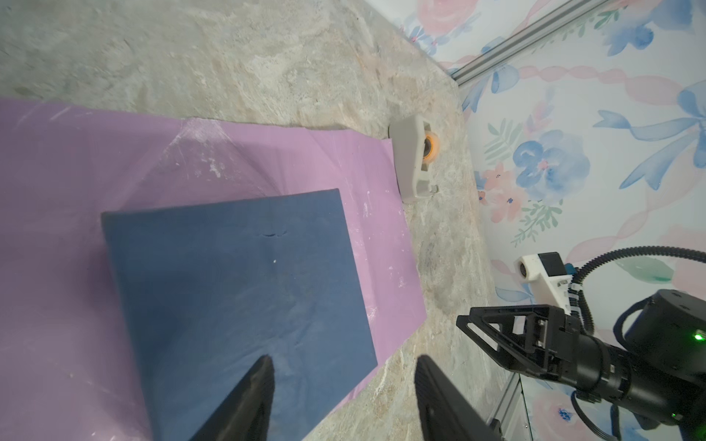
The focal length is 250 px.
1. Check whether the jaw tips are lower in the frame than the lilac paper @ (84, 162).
Yes.
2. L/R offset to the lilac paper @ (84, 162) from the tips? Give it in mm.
That's 155 mm to the left.
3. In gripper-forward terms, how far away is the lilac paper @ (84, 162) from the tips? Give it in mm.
89 mm along the approach axis.
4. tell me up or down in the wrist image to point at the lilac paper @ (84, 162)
Up, as the camera sees it.
